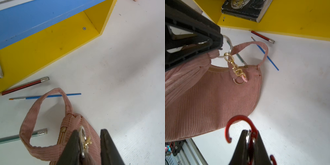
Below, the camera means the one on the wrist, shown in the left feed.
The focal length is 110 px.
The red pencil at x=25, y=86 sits 0.224 m from the gripper's fingertips.
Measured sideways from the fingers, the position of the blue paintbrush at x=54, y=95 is 0.086 m to the left.
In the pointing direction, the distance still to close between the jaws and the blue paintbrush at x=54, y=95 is 0.153 m.
